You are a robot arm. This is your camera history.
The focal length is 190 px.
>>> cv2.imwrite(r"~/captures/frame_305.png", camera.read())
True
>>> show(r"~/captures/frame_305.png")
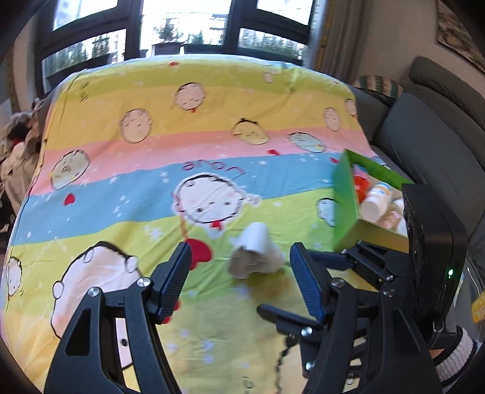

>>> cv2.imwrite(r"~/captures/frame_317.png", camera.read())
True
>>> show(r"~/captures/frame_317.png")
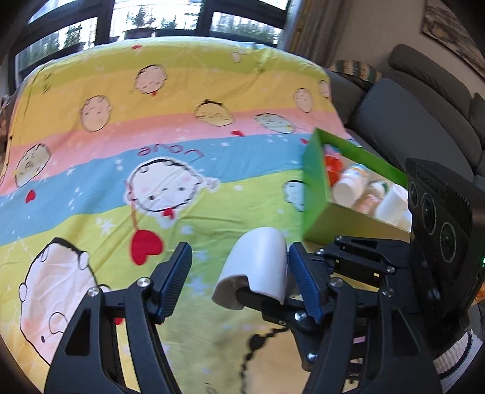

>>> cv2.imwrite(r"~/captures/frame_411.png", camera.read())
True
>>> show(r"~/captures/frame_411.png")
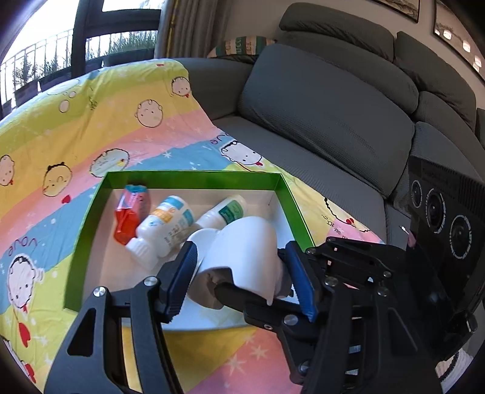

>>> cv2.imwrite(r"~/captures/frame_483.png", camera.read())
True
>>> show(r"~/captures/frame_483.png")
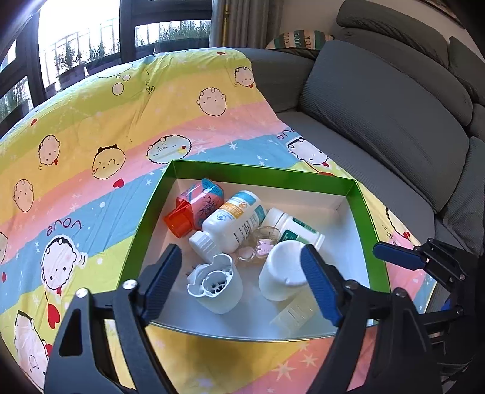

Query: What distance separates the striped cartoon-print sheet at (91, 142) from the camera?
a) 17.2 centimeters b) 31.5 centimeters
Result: b
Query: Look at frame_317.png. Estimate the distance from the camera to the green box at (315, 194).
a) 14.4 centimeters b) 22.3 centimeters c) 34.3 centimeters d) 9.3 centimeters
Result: b
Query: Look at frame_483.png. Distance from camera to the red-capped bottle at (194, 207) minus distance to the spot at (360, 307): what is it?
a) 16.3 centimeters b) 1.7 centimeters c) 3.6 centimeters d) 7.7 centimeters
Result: a
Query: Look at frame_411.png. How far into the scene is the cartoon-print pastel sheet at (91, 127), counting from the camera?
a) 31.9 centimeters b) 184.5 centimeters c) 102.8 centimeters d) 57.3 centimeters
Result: a
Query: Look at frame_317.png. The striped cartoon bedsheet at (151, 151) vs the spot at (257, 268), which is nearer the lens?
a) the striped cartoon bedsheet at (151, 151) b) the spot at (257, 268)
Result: b
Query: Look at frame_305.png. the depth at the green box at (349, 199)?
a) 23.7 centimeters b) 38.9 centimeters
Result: a
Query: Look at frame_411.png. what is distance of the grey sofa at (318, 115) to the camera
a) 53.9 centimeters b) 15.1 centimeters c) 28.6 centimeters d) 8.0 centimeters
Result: a
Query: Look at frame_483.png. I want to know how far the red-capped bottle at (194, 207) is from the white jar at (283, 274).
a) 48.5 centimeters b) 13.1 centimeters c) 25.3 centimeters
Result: b
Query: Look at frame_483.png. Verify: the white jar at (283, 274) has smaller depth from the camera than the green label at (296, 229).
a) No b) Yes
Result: b
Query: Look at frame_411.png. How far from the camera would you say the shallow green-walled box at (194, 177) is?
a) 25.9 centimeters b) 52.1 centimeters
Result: a
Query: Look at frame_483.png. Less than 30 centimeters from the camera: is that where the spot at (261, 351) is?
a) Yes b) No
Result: a
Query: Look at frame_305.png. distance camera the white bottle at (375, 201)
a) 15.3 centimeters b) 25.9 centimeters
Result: b
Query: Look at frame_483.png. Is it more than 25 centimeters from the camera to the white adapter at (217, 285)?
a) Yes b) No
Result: b
